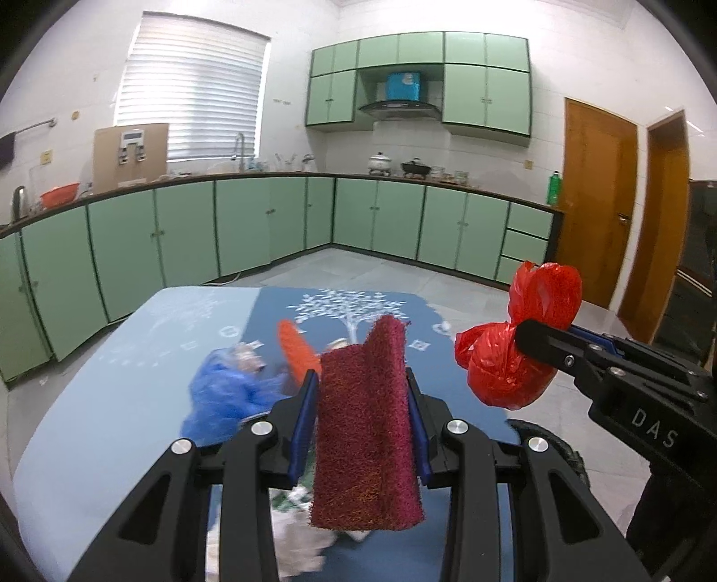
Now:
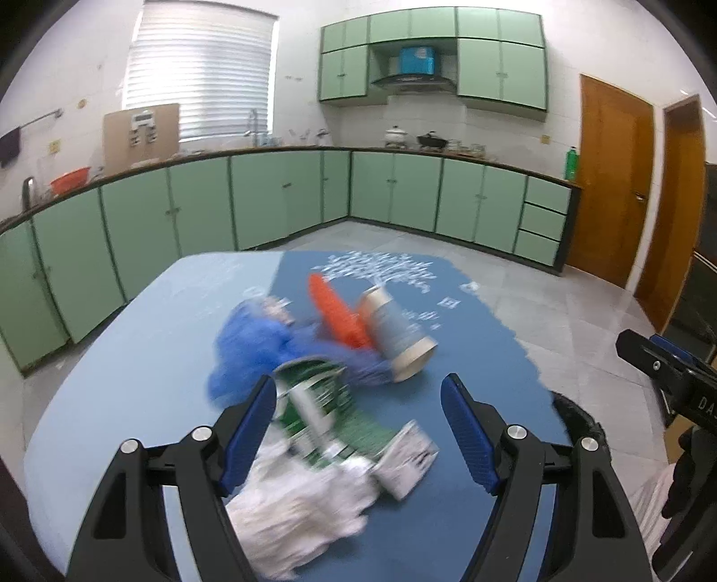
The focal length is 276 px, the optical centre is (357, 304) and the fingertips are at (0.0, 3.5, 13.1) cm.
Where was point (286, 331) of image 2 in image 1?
[253, 383]
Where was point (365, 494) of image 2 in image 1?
[324, 535]
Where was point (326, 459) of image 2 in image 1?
[291, 501]
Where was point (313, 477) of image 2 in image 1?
[276, 520]
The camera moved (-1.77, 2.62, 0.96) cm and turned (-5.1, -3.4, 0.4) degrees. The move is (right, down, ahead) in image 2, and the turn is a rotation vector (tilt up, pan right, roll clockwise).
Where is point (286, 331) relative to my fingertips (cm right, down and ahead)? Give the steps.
Match in image 1: (253, 383)
Lens distortion: too large to triangulate
Depth: about 21.2 cm
Right of the camera: about -5.6 cm
Down from the camera: about 2.2 cm
Offset = (right, down, depth) - fingertips = (-5.6, 2.2, 21.2) - (0.0, 3.5, 13.1) = (-5.6, -1.3, 8.1) cm
Between the fingers? no
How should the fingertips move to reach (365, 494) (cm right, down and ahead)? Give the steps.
Match in image 1: (324, 535)
Lens distortion: too large to triangulate
Depth: about 15.2 cm
Right of the camera: about 0.5 cm
Down from the camera: about 12.7 cm
Offset = (right, down, depth) - fingertips = (0.5, 12.7, 15.2) - (0.0, 3.5, 13.1) = (0.5, 9.2, 2.1) cm
Between the fingers? no
